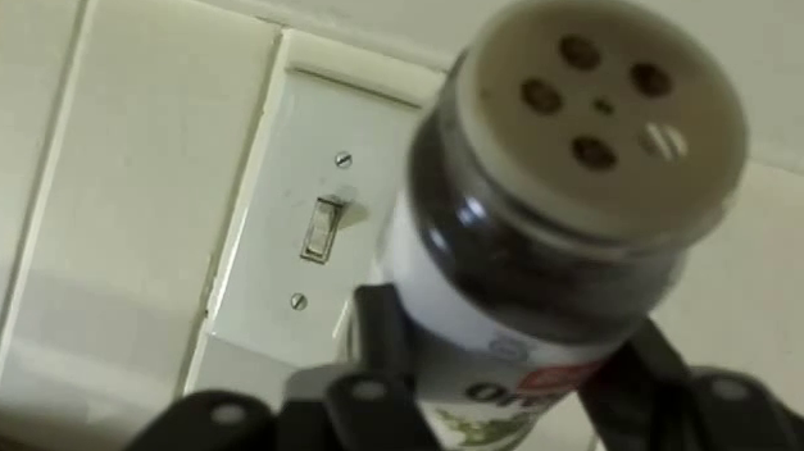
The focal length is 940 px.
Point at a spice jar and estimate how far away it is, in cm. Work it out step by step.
Location: (549, 258)
Opposite edges: (417, 130), (655, 304)
Apparent span = sqrt((655 - 417)^2 + (304 - 130)^2) = 295 px
Real span: about 4.1 cm
Distance from the camera = focal length * real span / apparent span = 940 * 4.1 / 295 = 13.1 cm
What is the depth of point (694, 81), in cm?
12.4
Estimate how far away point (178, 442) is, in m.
0.111
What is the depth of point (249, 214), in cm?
35.9
